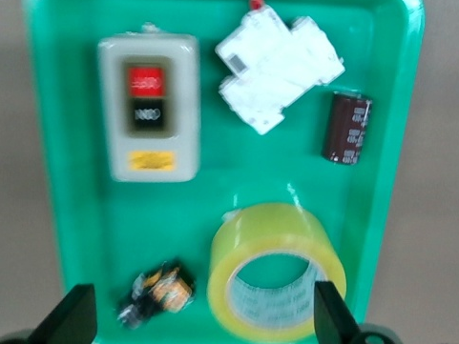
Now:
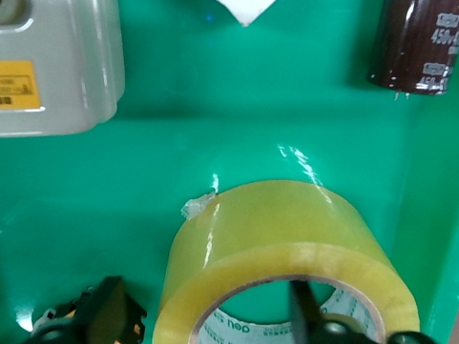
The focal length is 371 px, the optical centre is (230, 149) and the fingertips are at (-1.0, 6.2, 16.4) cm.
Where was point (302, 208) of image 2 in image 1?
[288, 216]
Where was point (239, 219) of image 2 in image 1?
[254, 222]
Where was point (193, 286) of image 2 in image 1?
[230, 255]
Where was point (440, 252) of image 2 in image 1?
[361, 243]
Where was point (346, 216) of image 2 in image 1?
[311, 222]
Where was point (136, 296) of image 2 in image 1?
[190, 268]
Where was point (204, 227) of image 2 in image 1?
[235, 226]
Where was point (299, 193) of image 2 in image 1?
[286, 209]
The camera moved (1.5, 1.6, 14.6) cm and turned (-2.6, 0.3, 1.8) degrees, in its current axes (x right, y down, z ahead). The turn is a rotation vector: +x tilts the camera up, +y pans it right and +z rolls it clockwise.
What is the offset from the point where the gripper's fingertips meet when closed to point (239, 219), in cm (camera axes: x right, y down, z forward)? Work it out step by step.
In image 1: (254, 222)
Lens distortion: small, but there's too little parallax to triangulate reliably
Depth by eye ≈ 15.4 cm
Right of the camera = (x - centre x) * depth / focal length = (239 - 230) * 15.4 / 371 = 0.4 cm
Down from the camera = (y - centre y) * depth / focal length = (219 - 149) * 15.4 / 371 = 2.9 cm
Offset = (right, down, depth) - fingertips = (0.4, 2.9, 15.4) - (-1.0, 6.2, 16.4) = (1.4, -3.3, -1.0) cm
Between the fingers? no
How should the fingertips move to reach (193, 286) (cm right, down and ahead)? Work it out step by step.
In image 1: (230, 255)
Lens distortion: small
Without the rotation = (230, 255) rotated by (2.6, -0.3, -1.8) degrees = (231, 237)
Disparity in y = 237 - 286 = -49 px
Pixels from centre = 237 - 149 = 88 px
Depth = (focal length * move down - pixels from centre * move ahead) / disparity = (371 * 1.6 - 88 * 14.6) / (-49) = (593.6 - 1284.8) / (-49) = -691.2 / (-49) = 14.1 cm
Right of the camera = (x - centre x) * depth / focal length = (193 - 230) * 14.1 / 371 = -1.4 cm
Down from the camera = (y - centre y) * depth / focal length = (286 - 149) * 14.1 / 371 = 5.2 cm
Offset = (right, down, depth) - fingertips = (-1.4, 5.2, 14.1) - (-1.0, 6.2, 16.4) = (-0.4, -1.0, -2.3) cm
Between the fingers? maybe
